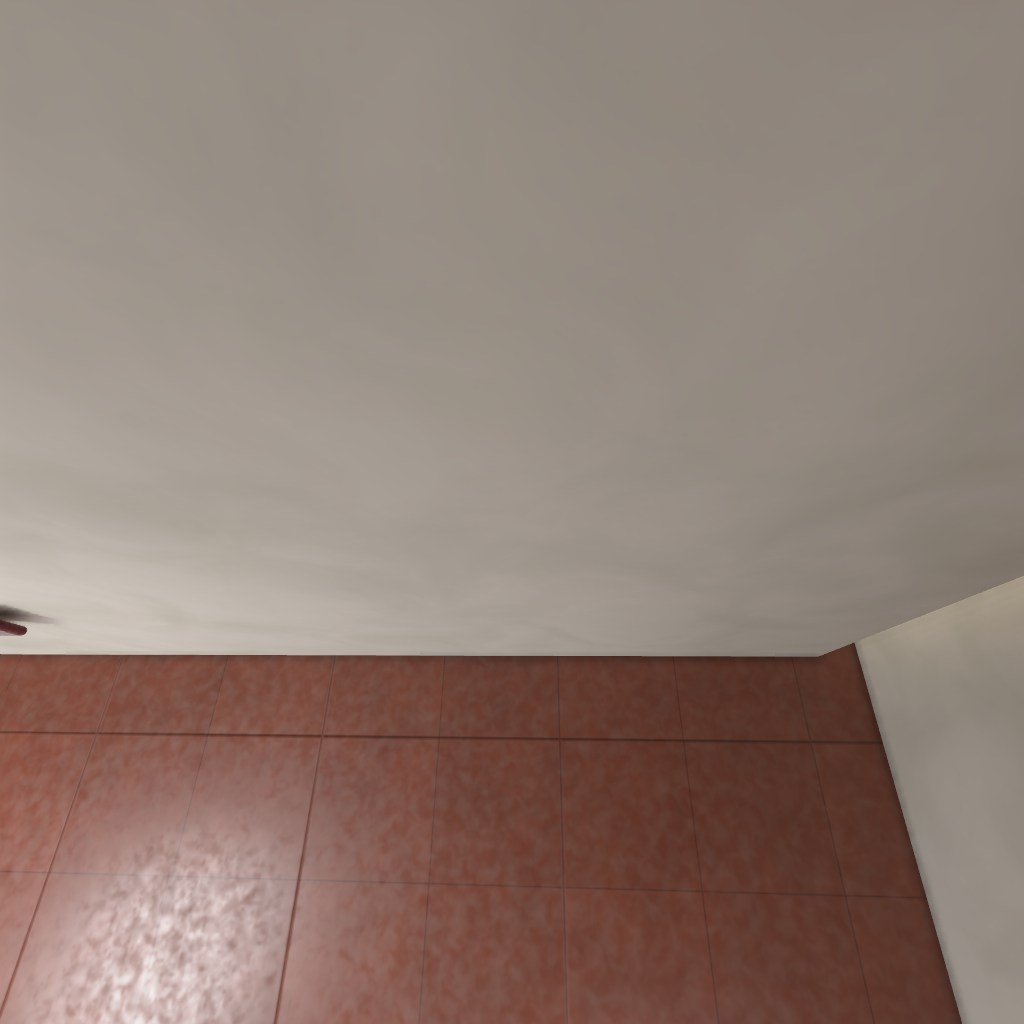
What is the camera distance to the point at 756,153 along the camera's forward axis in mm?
356

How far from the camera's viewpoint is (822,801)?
174.7 cm

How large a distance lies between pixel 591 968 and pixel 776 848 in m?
0.711

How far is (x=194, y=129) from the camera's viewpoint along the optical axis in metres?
0.347

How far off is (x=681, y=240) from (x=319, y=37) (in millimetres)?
284

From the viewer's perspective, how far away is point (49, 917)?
67.97 inches

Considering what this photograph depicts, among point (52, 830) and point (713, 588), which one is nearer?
point (713, 588)

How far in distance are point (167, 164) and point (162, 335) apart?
0.196 meters

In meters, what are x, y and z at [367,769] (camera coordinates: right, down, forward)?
(-0.532, 0.949, 1.872)

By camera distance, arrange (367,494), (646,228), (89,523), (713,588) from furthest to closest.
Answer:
(713,588), (89,523), (367,494), (646,228)

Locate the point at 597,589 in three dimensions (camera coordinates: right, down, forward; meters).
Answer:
(0.209, 0.190, 1.245)

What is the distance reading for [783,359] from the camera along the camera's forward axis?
0.535 m

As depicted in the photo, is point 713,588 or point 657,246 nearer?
point 657,246

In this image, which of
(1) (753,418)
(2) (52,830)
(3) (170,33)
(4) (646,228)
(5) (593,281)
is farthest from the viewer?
(2) (52,830)

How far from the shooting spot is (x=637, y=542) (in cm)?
97.9

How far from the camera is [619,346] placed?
1.710 feet

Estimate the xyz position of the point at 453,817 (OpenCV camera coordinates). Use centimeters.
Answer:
(-20.6, 107.5, 178.9)

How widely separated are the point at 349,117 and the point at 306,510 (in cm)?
64.3

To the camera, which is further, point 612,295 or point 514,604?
point 514,604

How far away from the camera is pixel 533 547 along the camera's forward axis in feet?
3.310

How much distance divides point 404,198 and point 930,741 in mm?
2075

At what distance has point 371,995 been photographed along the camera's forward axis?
1588 mm

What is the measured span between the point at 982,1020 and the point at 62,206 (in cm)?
255.5
